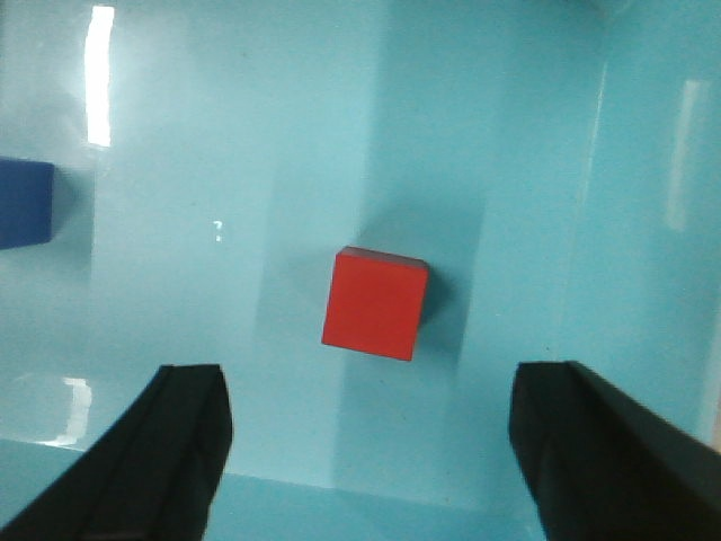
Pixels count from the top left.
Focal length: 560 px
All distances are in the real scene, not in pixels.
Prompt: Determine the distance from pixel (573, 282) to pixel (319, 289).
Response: Approximately 10.9 centimeters.

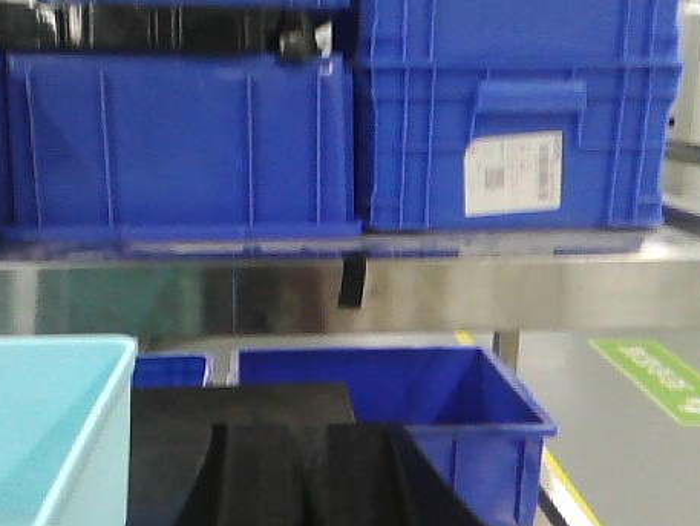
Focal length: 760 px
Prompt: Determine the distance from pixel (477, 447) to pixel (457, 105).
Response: Approximately 61.0 centimeters.

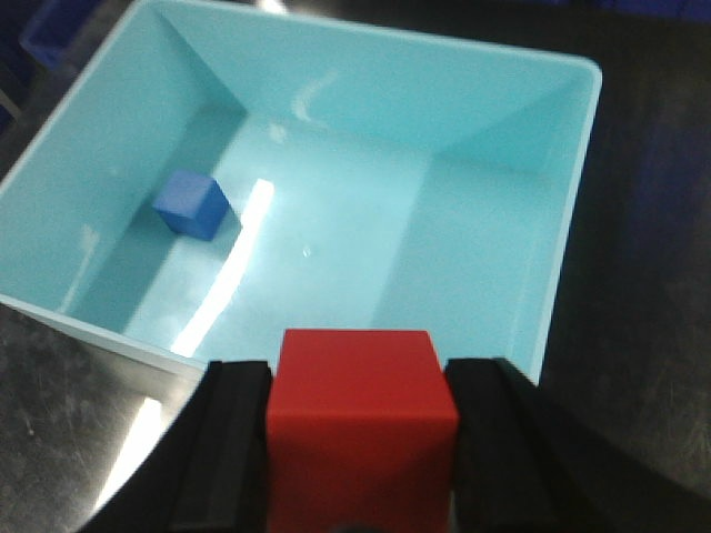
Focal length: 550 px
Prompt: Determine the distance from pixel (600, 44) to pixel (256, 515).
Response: Approximately 49.6 centimeters.

